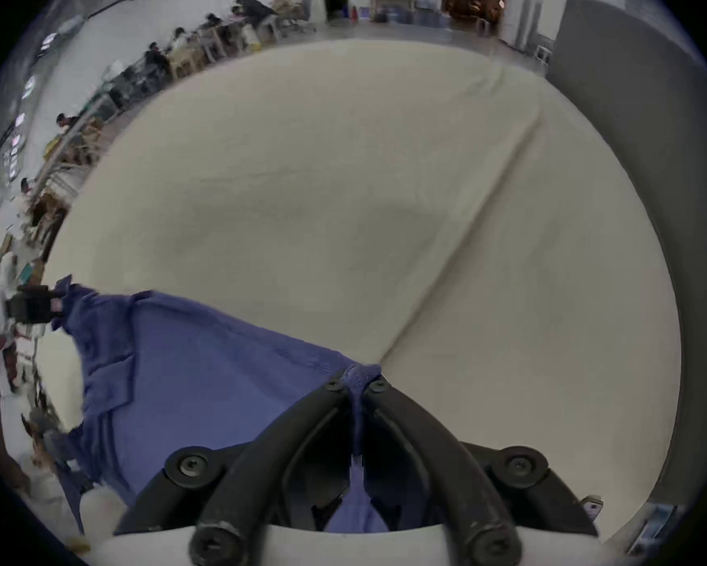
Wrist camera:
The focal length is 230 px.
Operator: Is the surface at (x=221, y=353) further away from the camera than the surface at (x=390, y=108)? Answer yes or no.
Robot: no
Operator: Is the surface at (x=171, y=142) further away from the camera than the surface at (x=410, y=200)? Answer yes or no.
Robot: yes
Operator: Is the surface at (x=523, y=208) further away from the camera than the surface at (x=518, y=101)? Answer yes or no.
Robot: no
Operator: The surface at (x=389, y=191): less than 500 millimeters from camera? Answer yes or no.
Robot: yes
